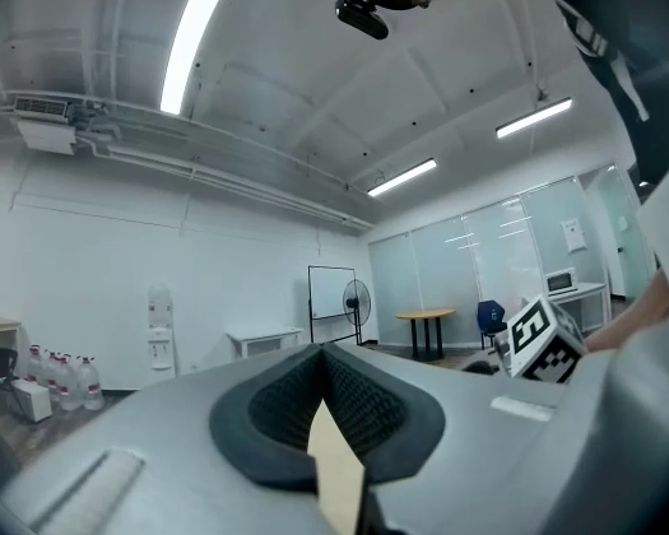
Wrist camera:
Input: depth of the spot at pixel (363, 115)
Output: ~7.8 feet
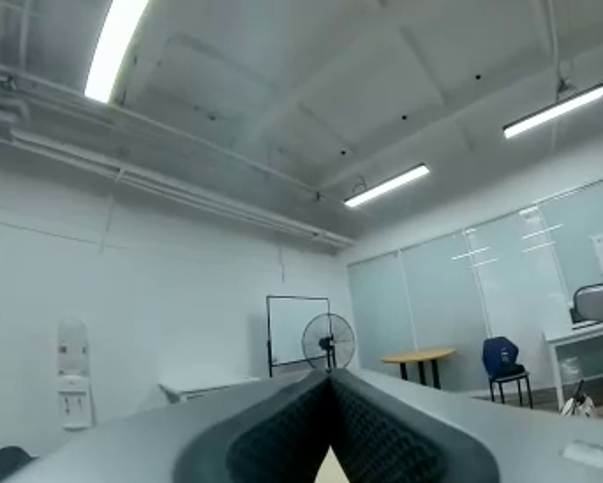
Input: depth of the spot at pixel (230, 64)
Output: ~7.8 feet
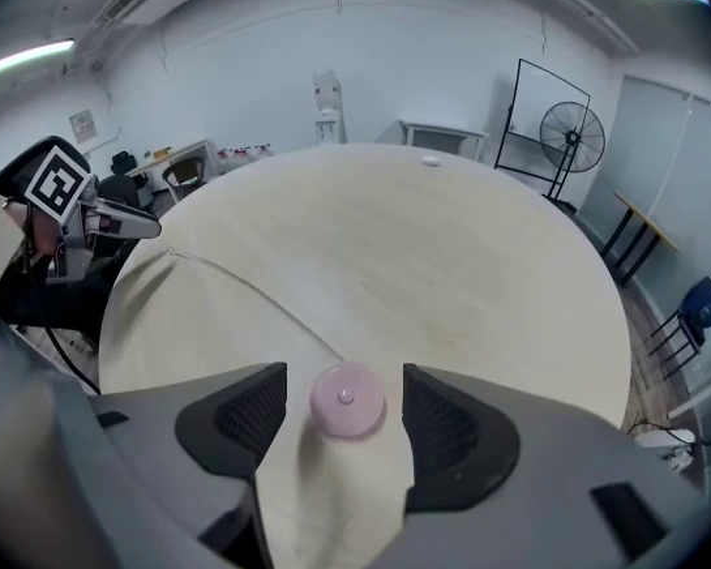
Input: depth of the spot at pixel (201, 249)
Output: ~0.9 feet
